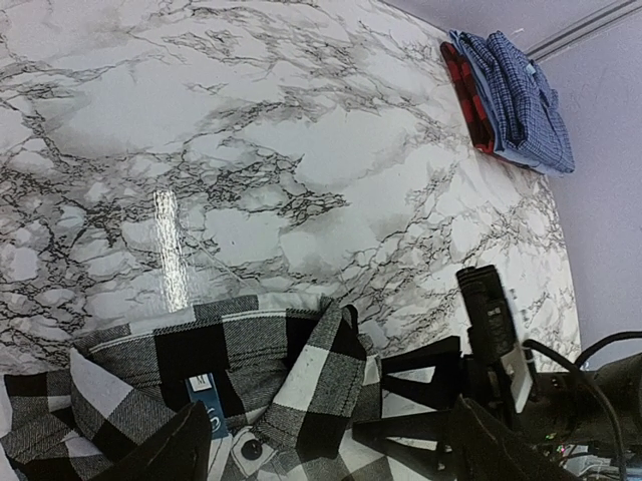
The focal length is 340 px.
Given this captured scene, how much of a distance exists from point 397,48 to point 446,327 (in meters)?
0.360

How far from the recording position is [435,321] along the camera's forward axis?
0.324 meters

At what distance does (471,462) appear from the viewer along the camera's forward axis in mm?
76

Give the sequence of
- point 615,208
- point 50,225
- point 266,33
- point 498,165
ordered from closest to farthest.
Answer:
point 50,225
point 266,33
point 498,165
point 615,208

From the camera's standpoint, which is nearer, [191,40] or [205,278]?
[205,278]

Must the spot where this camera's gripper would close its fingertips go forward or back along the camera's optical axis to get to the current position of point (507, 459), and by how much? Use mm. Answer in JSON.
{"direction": "back", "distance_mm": 36}

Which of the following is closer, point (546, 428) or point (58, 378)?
point (58, 378)

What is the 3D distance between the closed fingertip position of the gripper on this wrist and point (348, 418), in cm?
11.5

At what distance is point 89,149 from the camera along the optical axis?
186 millimetres

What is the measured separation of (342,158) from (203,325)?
19.4 cm

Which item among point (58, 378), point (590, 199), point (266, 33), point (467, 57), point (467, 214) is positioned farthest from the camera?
point (590, 199)

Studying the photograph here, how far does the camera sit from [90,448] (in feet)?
0.415

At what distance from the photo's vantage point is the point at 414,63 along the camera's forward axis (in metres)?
0.411

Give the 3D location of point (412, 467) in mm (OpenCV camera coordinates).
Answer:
(57, 148, 189)

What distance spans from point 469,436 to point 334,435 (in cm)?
13.3

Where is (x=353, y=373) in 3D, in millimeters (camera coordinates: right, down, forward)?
(16, 77, 197)

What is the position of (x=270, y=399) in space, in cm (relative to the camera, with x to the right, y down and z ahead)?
(-3.3, 8.7, 17.9)

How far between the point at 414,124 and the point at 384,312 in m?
0.223

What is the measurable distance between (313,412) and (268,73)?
0.275m

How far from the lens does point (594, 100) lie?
1.724 feet

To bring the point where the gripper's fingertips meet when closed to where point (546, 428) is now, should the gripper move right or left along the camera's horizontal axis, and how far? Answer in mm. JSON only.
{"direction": "right", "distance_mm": 148}

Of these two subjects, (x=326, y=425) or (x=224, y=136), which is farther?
(x=224, y=136)

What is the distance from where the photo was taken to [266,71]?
0.906 ft

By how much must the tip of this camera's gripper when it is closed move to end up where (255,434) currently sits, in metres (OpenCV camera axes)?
(-0.042, 0.053, 0.075)

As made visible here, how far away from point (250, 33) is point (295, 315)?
263 millimetres

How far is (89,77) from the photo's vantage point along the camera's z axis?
0.624 ft

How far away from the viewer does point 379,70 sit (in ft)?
1.193
